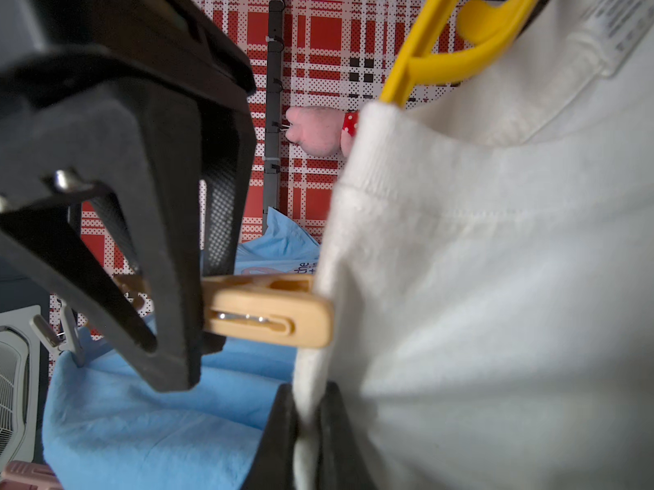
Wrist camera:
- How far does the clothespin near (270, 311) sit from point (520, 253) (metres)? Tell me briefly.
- That's roughly 0.07 m.
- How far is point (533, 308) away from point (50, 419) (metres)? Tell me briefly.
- I get 0.29 m.
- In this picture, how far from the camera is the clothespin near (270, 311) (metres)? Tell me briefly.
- I'd estimate 0.07 m.
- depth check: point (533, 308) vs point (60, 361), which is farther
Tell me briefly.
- Point (60, 361) is the more distant one.
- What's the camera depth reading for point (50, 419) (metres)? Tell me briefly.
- About 0.18 m.
